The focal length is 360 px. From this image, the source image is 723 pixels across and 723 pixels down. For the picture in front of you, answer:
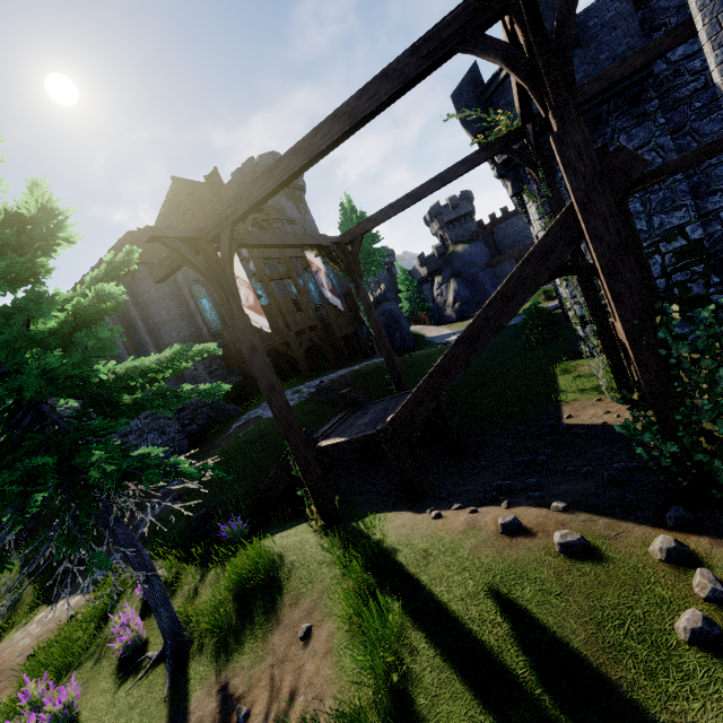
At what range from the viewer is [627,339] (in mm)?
4539

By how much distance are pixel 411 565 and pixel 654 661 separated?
8.80 ft

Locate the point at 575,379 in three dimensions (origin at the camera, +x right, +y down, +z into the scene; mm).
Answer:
(7634, 624, 12891)

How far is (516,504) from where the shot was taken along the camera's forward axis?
5754mm

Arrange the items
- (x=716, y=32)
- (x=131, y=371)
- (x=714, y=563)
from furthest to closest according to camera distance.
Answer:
(x=716, y=32) > (x=131, y=371) > (x=714, y=563)

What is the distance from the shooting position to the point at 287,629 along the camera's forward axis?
5.54m

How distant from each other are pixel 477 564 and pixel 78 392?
6412 mm

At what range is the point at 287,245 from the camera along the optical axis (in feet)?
31.3

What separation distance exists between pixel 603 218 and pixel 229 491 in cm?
1169

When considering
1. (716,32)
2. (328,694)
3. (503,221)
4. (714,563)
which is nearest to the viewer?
(714,563)

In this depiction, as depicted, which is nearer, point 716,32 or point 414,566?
point 414,566

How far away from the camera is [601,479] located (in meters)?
6.12

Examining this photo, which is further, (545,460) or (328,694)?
(545,460)

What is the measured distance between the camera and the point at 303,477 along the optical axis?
764cm

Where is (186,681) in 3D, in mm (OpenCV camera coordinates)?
(-2804, 5146, 5809)

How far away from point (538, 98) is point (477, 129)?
11260mm

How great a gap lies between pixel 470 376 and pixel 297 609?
15.1 meters

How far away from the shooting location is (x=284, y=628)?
5598 mm

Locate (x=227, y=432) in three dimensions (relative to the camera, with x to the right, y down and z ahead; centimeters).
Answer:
(-647, 341, 1747)

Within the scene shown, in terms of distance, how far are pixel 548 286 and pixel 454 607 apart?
147 ft

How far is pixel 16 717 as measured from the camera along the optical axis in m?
7.10

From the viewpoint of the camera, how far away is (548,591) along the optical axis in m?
4.00
